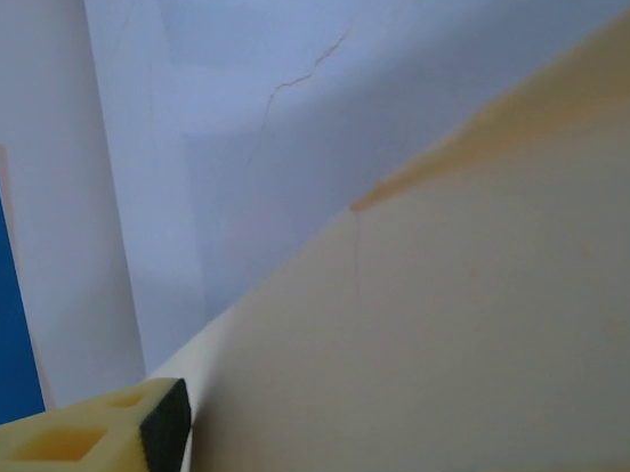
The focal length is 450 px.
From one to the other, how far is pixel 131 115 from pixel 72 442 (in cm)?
46.8

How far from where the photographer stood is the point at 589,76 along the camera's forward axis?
0.424ft

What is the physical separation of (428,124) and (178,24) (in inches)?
10.04

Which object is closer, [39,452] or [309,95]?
[39,452]

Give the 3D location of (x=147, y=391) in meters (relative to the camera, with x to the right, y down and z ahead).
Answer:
(-0.031, 0.029, 0.082)

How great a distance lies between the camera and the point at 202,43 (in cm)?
31.8

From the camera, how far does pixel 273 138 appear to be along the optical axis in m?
0.266

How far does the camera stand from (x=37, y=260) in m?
0.582

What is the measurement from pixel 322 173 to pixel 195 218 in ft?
0.599

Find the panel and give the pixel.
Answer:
[467,344]

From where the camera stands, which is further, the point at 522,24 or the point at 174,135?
the point at 174,135

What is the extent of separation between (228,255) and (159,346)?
10.59 inches

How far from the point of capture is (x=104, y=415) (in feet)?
0.236

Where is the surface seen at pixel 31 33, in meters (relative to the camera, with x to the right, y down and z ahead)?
(-0.370, -0.265, 0.574)

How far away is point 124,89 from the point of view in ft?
1.583

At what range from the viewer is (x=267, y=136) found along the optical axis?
0.271 m

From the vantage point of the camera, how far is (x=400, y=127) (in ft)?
0.621

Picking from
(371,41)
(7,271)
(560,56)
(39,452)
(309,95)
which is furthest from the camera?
(7,271)
